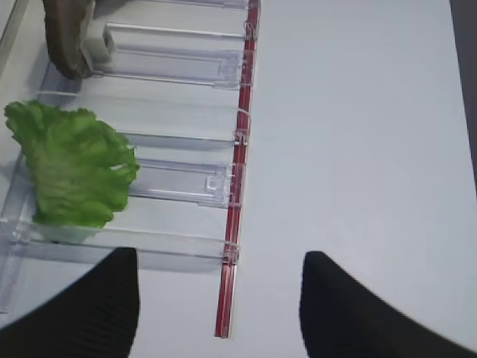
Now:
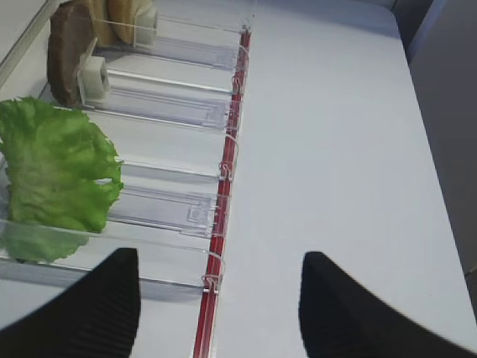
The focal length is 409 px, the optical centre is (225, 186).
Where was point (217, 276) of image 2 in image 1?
[234, 250]
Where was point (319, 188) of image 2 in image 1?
[336, 146]
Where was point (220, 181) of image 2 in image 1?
[235, 145]
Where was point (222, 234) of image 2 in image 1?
[238, 204]
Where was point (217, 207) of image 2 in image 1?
[233, 176]
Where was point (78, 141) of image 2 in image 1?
[88, 137]
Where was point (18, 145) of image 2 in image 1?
[32, 145]
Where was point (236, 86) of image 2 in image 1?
[249, 31]
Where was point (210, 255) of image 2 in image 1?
[227, 226]
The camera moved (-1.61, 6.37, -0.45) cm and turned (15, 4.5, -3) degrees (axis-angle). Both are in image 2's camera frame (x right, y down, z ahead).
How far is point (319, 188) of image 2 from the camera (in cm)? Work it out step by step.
Match in image 1: (336, 146)
Lens distortion: small
With the camera's turn undone = (336, 146) rotated by (-15, -4.5, 3) degrees = (302, 259)
Shift in y = 259 - 188 = 71 px
Pixels from centre = 259 - 186 = 73 px
Depth = (focal length * move down - pixels from centre * move ahead) / shift = (409 * 6.37 - 73 * (-0.45)) / 71 = (2605.33 - (-32.85)) / 71 = 2638.18 / 71 = 37.2 cm
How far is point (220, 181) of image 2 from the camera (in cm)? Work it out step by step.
Match in image 1: (235, 145)
Lens distortion: small
With the camera's turn undone = (235, 145) rotated by (-15, -4.5, 3) degrees = (202, 253)
Shift in y = 253 - 181 = 72 px
Pixels from centre = 253 - 186 = 67 px
Depth = (focal length * move down - pixels from centre * move ahead) / shift = (409 * 6.37 - 67 * (-0.45)) / 72 = (2605.33 - (-30.15)) / 72 = 2635.48 / 72 = 36.6 cm
